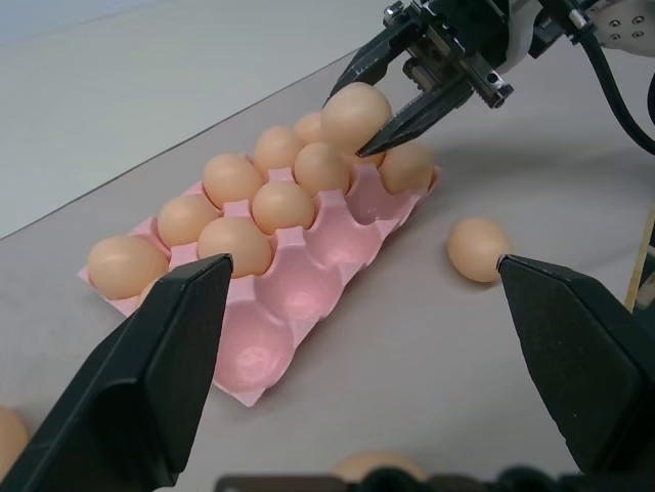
Q1. In this image, which is closer: the spot at pixel (207, 36) or the spot at pixel (208, 245)?
A1. The spot at pixel (208, 245).

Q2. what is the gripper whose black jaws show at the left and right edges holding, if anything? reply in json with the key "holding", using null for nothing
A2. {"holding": null}

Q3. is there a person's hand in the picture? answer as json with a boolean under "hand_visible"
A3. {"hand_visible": false}

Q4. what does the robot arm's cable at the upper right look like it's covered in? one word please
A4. rubber

Q5. How far is the egg carton at (268, 343) from me, looking through this camera, in m?
A5. 0.214 metres.

Q6. Depth to the tabletop at (409, 347), please. Use m.
A6. 0.231 metres.

